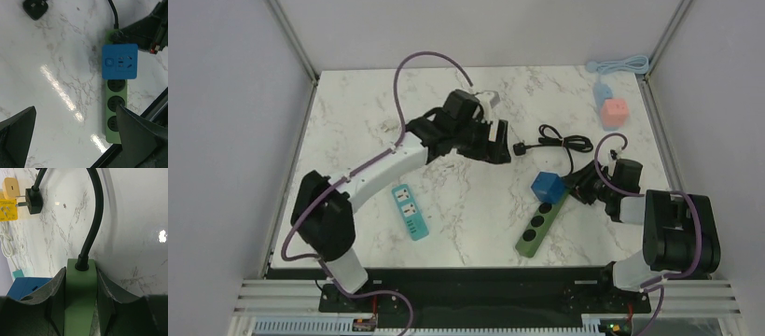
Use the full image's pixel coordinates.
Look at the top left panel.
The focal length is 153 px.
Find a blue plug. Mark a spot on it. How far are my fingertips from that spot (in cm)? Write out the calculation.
Where the fingertips would meet: at (75, 110), depth ≈ 14.9 cm
Blue plug: at (119, 61), depth ≈ 25.3 cm
Ahead = object depth - fingertip depth = 25.3 - 14.9 = 10.4 cm
Right of the fingertips ≈ 7.2 cm
Down from the fingertips ≈ -6.7 cm
Total distance = √(ahead² + right² + down²) = √(10.4² + 7.2² + (-6.7)²) = 14.3 cm
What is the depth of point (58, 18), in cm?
29.1
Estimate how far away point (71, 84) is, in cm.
32.0
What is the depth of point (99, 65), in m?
0.343
